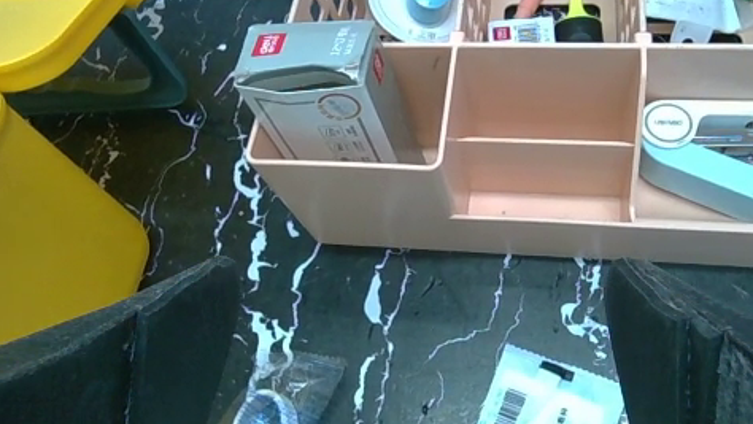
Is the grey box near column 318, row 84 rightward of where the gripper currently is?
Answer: no
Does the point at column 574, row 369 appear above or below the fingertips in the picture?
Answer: In the picture, the point at column 574, row 369 is below the fingertips.
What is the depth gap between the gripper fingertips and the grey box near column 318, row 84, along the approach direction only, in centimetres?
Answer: 11.1 centimetres more.
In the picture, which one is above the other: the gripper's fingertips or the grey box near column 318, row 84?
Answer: In the picture, the grey box near column 318, row 84 is above the gripper's fingertips.
